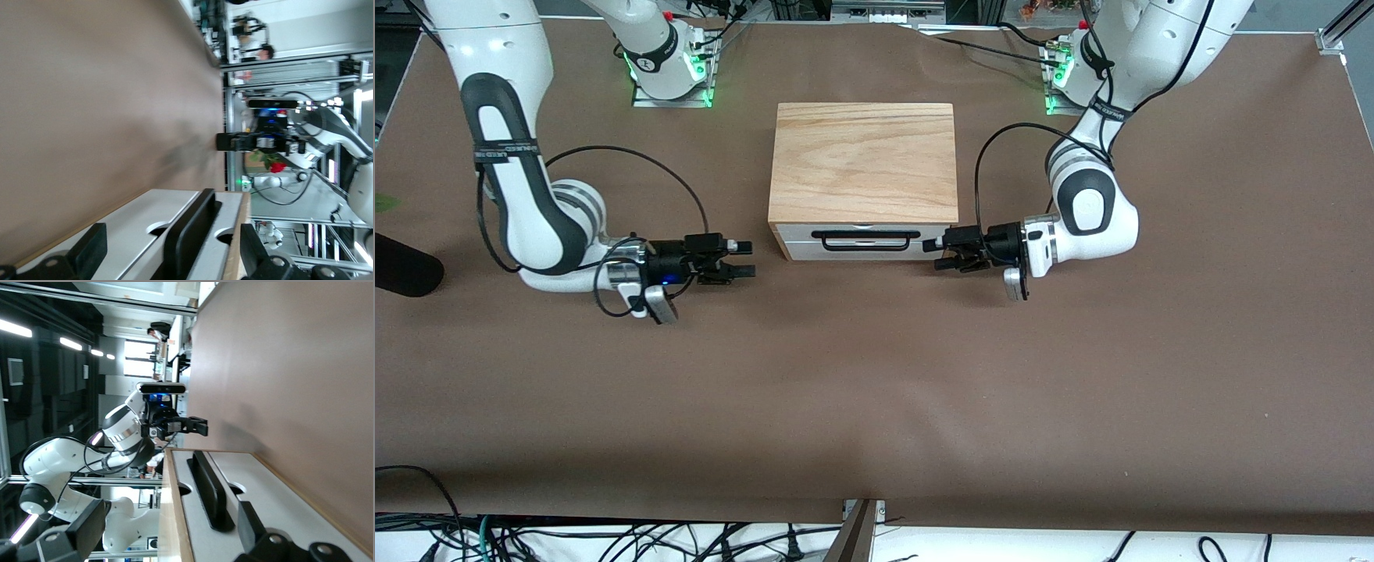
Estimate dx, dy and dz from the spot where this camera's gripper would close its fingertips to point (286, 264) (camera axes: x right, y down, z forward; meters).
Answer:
(0.055, -0.006, -0.062)

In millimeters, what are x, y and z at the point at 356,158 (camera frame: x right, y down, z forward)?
(477, 45, 633)

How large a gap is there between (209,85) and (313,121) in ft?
1.849

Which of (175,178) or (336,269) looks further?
(175,178)

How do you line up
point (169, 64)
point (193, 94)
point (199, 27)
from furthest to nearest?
point (199, 27) > point (193, 94) > point (169, 64)

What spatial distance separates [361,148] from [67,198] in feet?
2.342

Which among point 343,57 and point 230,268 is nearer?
point 230,268

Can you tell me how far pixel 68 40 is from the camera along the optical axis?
0.283 meters

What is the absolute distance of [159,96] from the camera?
545 mm

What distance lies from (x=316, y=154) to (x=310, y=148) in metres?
0.022

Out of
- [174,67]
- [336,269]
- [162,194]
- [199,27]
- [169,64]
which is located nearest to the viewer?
[336,269]

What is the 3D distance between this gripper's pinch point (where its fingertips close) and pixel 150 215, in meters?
0.158

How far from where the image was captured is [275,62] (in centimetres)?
129.5

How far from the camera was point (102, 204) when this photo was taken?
1.126ft

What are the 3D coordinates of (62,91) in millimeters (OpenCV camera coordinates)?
(-154, -63, 274)

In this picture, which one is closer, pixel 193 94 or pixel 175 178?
pixel 175 178

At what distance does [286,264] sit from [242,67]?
54.03 inches

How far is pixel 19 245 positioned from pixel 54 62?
0.658 ft

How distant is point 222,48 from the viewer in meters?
1.501

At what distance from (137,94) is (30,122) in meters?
0.232

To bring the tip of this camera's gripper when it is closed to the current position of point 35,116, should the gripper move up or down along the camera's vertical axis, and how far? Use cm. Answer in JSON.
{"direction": "up", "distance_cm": 9.0}

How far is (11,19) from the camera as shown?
0.219m

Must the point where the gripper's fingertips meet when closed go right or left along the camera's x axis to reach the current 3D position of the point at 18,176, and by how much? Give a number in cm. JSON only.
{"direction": "left", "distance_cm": 15.8}

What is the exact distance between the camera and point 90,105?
31.9 centimetres

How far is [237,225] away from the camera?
27.3cm

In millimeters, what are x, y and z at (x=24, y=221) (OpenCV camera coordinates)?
(-166, 80, 227)

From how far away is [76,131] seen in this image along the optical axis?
0.968ft
